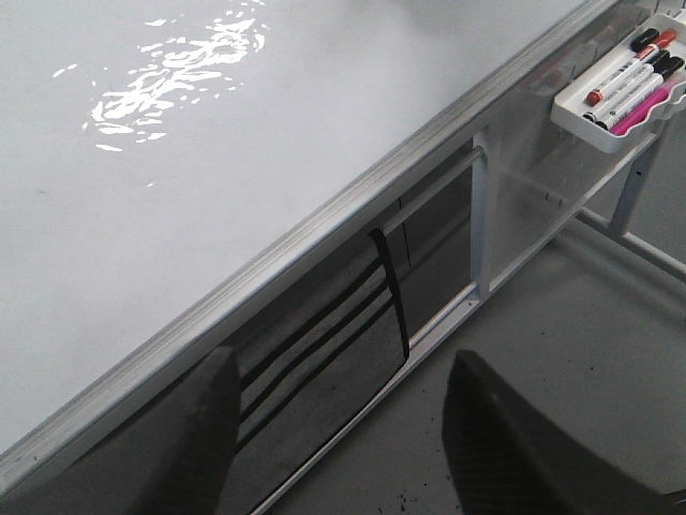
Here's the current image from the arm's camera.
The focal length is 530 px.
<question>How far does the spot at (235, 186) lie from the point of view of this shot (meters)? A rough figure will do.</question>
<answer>0.33 m</answer>
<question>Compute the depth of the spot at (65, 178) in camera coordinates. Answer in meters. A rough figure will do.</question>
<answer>0.29 m</answer>
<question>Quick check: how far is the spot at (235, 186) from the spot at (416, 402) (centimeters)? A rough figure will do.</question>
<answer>89 cm</answer>
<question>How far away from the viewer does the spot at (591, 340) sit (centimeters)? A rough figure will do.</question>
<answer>112 cm</answer>
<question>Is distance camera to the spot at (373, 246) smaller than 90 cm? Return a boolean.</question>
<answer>true</answer>
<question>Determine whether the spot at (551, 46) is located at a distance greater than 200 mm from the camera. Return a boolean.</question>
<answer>true</answer>
